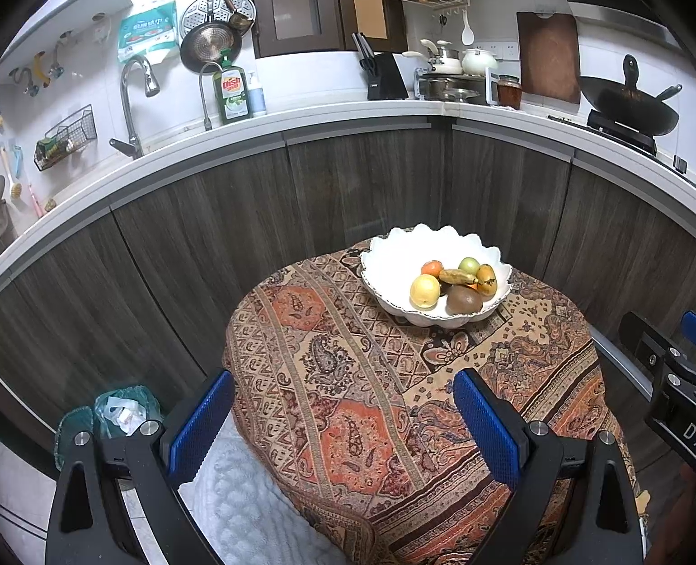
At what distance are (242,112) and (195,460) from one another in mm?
1025

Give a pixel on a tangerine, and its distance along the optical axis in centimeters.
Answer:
[432, 268], 51.5 centimeters

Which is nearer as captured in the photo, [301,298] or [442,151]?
[301,298]

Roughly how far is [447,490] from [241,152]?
65.1cm

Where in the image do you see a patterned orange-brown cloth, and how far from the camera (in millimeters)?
[347,415], 339 millimeters

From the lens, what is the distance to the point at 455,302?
437 mm

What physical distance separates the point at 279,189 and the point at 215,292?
0.958 ft

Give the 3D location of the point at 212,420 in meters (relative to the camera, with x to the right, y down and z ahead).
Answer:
(-0.048, 0.049, 0.082)

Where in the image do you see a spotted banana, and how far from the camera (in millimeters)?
(458, 277), 444 millimeters

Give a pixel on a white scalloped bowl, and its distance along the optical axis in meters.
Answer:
(392, 257), 0.573 meters

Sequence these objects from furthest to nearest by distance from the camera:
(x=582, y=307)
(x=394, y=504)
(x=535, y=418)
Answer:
1. (x=582, y=307)
2. (x=535, y=418)
3. (x=394, y=504)

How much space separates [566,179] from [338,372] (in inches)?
22.55

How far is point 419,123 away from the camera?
0.63m

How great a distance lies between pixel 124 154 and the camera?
0.61 meters

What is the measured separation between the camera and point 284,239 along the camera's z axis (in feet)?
2.11

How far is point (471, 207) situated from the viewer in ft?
2.28

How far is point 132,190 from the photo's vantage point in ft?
1.34

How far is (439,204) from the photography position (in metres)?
0.81

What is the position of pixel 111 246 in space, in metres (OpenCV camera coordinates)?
(-0.509, -0.084, 0.435)

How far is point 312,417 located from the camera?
0.34 metres

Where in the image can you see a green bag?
(117,415)

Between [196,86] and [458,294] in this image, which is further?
[196,86]

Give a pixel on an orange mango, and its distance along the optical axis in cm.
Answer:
(486, 278), 44.4 cm
